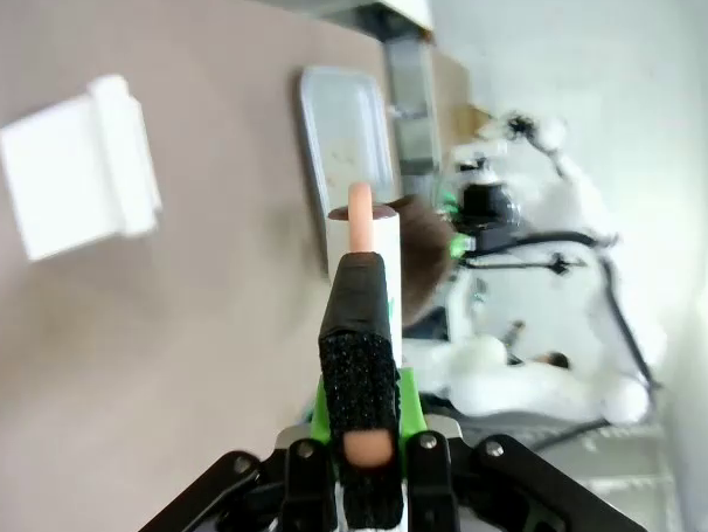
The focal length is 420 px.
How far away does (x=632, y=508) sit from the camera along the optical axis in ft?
7.808

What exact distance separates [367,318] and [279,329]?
1.553 ft

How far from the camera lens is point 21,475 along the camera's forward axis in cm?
22.2

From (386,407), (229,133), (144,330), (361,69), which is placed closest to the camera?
(386,407)

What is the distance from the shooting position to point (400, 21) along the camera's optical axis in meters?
3.466

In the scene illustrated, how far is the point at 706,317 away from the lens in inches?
99.08

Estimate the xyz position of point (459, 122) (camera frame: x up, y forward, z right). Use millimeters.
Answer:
(879, 2414, 635)

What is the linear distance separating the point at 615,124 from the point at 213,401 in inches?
144.69

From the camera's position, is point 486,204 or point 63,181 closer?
point 63,181

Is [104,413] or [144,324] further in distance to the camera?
[144,324]

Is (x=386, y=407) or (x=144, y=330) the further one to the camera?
(x=144, y=330)

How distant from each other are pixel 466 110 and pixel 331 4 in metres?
1.441

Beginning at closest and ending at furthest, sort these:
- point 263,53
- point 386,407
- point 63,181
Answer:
point 386,407 < point 63,181 < point 263,53

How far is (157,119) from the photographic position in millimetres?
369

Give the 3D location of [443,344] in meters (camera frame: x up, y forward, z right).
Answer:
(-0.189, 0.996, 0.217)

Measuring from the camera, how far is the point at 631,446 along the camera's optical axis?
9.550 feet

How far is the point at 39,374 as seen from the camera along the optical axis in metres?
0.256

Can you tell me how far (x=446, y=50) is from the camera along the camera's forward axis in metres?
3.515

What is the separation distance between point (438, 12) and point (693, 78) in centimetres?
232.2

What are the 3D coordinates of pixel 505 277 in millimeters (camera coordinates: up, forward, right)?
(-98, 3732, 1398)

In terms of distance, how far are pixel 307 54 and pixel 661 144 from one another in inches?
134.19

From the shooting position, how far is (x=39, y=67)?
0.800 ft

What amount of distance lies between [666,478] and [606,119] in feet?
10.084
